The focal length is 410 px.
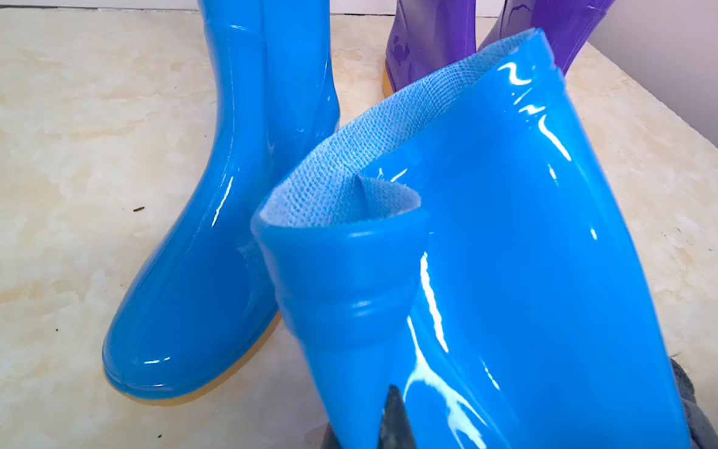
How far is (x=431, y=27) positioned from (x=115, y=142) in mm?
284

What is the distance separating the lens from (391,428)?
0.08 meters

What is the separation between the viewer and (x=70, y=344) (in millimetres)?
243

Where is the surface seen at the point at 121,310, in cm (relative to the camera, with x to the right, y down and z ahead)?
(-12.5, 4.1, 21.8)

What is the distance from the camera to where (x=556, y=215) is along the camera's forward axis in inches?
4.57

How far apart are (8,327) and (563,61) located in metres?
0.43

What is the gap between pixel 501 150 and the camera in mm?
115

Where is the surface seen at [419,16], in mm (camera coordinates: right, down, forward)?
(53, -170, 341)

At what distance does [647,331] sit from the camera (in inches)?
4.80

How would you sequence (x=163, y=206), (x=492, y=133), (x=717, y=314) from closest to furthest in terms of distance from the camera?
(x=492, y=133) < (x=163, y=206) < (x=717, y=314)

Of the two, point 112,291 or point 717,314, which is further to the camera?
point 717,314

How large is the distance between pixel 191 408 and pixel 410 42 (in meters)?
0.33

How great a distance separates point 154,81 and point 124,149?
98 mm

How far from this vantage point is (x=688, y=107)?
0.60 meters

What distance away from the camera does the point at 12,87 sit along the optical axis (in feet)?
1.19

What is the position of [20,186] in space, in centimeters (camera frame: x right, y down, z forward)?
(-25.2, -2.8, 30.1)

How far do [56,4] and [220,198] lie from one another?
1.494 ft

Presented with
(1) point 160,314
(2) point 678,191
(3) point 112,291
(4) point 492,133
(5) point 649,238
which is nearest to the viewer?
(4) point 492,133

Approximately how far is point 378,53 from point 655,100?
39.9cm

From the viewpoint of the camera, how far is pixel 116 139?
346mm

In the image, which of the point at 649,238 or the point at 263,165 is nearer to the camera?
the point at 263,165

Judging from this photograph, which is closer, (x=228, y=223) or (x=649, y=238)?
(x=228, y=223)

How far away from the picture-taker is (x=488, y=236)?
118 mm
